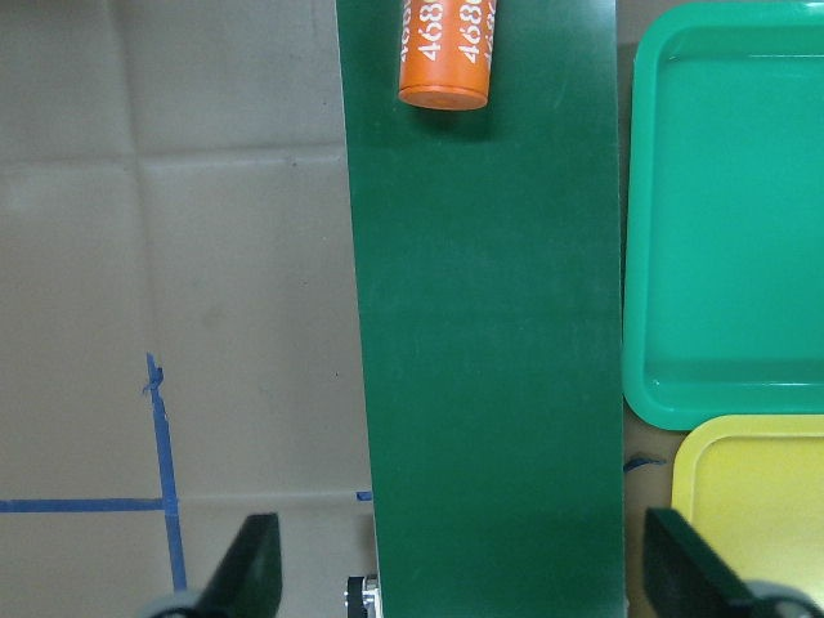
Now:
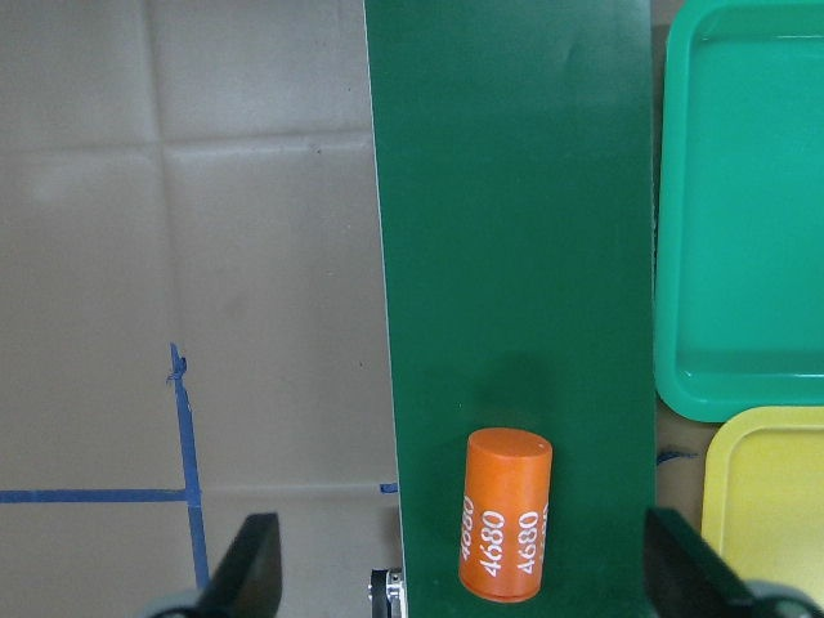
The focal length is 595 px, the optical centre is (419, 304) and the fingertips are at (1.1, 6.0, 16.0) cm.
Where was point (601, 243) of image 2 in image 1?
[570, 255]
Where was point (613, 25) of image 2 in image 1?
[579, 45]
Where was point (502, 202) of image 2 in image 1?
[472, 212]
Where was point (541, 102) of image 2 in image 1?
[510, 117]
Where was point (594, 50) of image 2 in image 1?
[560, 69]
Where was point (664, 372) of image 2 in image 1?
[633, 382]
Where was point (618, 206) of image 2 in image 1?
[586, 219]
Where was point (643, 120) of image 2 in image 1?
[610, 138]
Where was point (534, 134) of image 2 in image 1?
[504, 147]
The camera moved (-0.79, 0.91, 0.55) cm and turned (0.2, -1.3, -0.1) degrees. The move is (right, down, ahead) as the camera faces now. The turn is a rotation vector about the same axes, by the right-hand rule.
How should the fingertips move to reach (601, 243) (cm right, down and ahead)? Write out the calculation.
In image 1: (570, 255)
Lens distortion: small
Corrected for the turn = (570, 255) rotated by (-0.2, 1.3, 0.1) degrees = (584, 257)
Shift in x = 584 - 601 = -17 px
Pixels from centre = 584 - 419 = 165 px
Depth = (focal length * move right - pixels from centre * move ahead) / shift = (595 * (-0.79) - 165 * 0.55) / (-17) = (-470.05 - 90.75) / (-17) = -560.8 / (-17) = 33.0 cm
Right of the camera = (x - centre x) * depth / focal length = (601 - 419) * 33.0 / 595 = 10.1 cm
Down from the camera = (y - centre y) * depth / focal length = (243 - 304) * 33.0 / 595 = -3.4 cm
From the fingertips = (right, down, depth) - fingertips = (10.1, -3.4, 33.0) - (1.1, 6.0, 16.0) = (9.0, -9.4, 17.0) cm
Between the fingers? no
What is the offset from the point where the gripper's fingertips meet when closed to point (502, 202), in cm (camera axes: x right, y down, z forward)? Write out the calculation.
In image 1: (472, 212)
Lens distortion: small
Corrected for the turn = (472, 212) rotated by (-0.2, 1.3, 0.1) degrees = (486, 214)
Shift in x = 486 - 502 = -16 px
Pixels from centre = 486 - 419 = 67 px
Depth = (focal length * move right - pixels from centre * move ahead) / shift = (595 * (-0.79) - 67 * 0.55) / (-16) = (-470.05 - 36.85) / (-16) = -506.9 / (-16) = 31.7 cm
Right of the camera = (x - centre x) * depth / focal length = (502 - 419) * 31.7 / 595 = 4.4 cm
Down from the camera = (y - centre y) * depth / focal length = (202 - 304) * 31.7 / 595 = -5.4 cm
From the fingertips = (right, down, depth) - fingertips = (4.4, -5.4, 31.7) - (1.1, 6.0, 16.0) = (3.3, -11.4, 15.7) cm
Between the fingers? no
